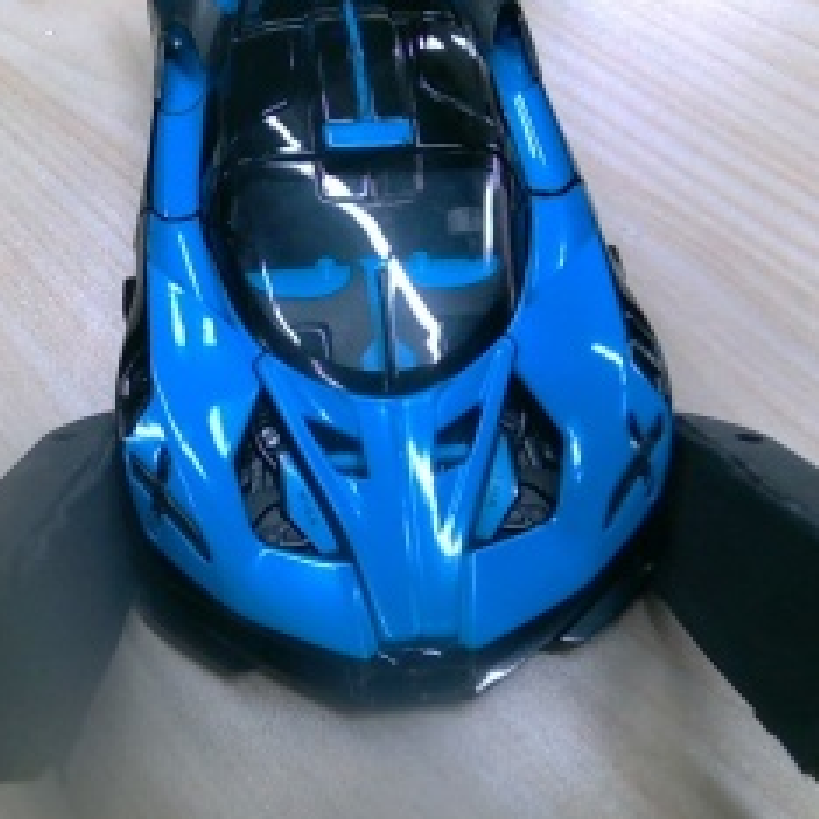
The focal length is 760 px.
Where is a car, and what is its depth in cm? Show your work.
Location: (397, 411)
Opposite edges: (124, 350), (659, 350)
Span in the image = 659 − 124 = 535 px
Actual span ≈ 6.0 cm
Distance = focal length × actual span / span in the image = 760 × 6.0 / 535 = 8.5 cm
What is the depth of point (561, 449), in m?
0.091
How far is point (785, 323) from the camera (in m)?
0.125
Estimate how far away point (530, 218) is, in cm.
10.2
